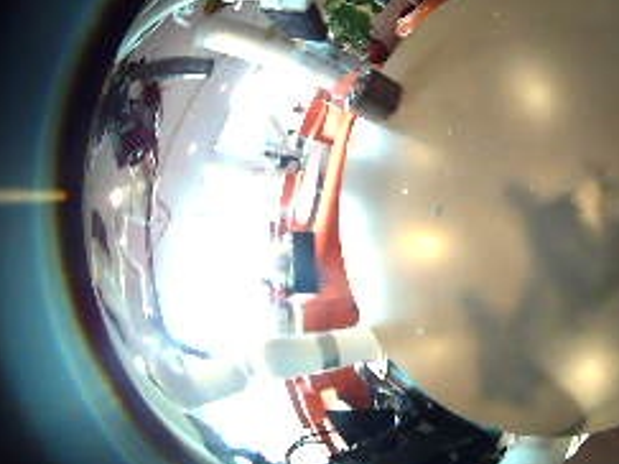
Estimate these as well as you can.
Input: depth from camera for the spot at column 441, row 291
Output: About 20.8 centimeters
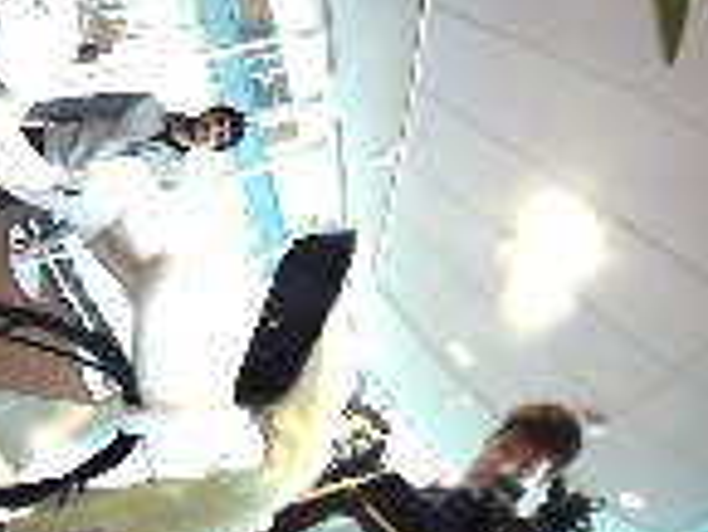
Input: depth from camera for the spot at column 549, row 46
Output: About 129.5 centimeters
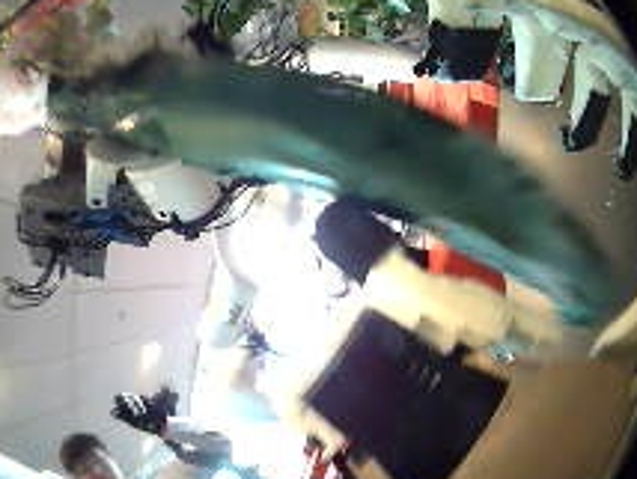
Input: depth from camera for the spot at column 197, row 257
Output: About 299.2 centimeters
